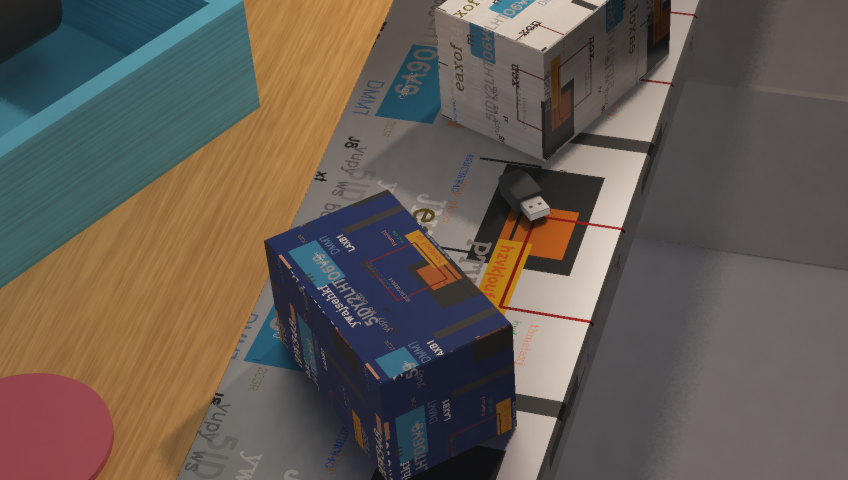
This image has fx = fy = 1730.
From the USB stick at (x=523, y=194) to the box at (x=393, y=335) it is 18.5 cm.
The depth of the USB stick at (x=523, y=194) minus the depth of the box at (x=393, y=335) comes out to 15.8 cm.
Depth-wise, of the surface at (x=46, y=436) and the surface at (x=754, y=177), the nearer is the surface at (x=46, y=436).
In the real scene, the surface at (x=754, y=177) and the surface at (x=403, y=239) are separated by 126.0 cm, point to point.
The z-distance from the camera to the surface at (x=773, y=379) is 194.2 cm.
